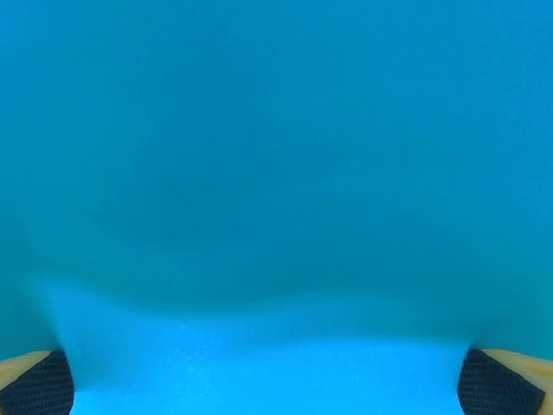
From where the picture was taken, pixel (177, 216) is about 0.075 meters away.
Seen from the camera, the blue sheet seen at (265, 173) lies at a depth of 0.072 meters.
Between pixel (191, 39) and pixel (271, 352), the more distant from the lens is pixel (271, 352).
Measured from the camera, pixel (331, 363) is 0.089 meters away.
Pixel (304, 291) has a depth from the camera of 0.081 meters.
